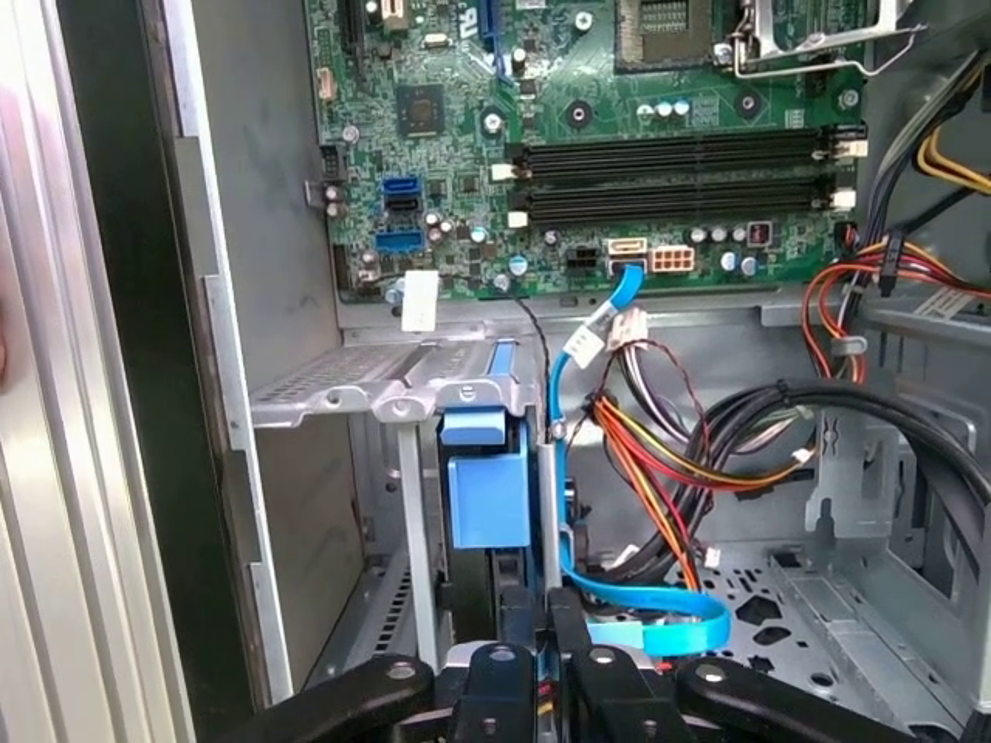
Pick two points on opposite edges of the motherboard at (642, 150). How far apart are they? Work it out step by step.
True size ≈ 23.4 cm
Edge pixels: (322, 150), (864, 150)
Size in the image = 864 - 322 = 542 px
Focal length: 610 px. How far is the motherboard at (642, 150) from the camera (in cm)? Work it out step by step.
Distance = focal length * true size / size in the image = 610 * 23.4 / 542 = 26.3 cm
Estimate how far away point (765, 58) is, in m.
0.258
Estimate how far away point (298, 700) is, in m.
0.097
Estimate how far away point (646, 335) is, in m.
0.294
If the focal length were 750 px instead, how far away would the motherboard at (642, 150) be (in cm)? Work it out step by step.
Distance = focal length * true size / size in the image = 750 * 23.4 / 542 = 32.4 cm
